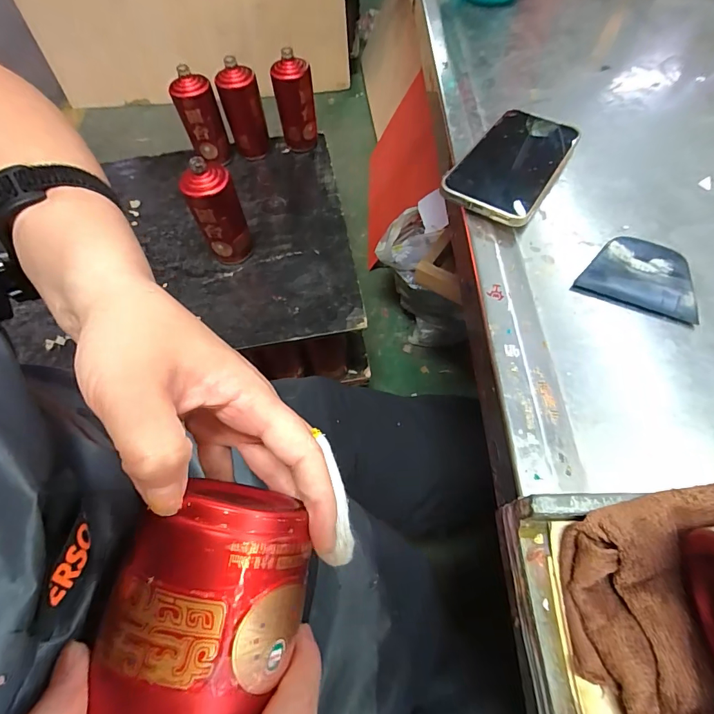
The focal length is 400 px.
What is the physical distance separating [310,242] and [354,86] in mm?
1131

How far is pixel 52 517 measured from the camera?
0.167 m

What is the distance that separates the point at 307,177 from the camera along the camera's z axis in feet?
2.892

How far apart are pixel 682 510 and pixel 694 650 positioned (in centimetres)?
5.2

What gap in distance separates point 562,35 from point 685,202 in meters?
0.309

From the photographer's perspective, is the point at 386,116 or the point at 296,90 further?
the point at 386,116

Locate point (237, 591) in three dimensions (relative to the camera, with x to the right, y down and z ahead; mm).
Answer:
(-45, 89, 151)

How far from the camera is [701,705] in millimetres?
145

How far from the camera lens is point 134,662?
14.2cm

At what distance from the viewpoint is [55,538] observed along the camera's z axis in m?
0.166

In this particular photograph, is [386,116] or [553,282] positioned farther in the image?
[386,116]

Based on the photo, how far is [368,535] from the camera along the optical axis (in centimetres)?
29.3

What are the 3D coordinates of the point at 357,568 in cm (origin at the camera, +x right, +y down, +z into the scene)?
(0.0, 14.5, 27.5)

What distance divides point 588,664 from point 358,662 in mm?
150

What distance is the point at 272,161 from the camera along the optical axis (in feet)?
2.976

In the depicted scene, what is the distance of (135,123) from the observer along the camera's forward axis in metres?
1.666

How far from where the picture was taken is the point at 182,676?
0.141m

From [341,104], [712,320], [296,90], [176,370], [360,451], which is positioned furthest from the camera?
[341,104]

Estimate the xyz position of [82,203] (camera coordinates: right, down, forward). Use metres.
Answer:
(-0.152, -0.085, 0.222)

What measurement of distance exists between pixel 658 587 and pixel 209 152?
38.48 inches

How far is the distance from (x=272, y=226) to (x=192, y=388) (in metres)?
0.707

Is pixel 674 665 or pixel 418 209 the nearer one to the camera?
pixel 674 665

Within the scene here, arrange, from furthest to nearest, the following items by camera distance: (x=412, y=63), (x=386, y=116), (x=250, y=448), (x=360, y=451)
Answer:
(x=386, y=116), (x=412, y=63), (x=360, y=451), (x=250, y=448)
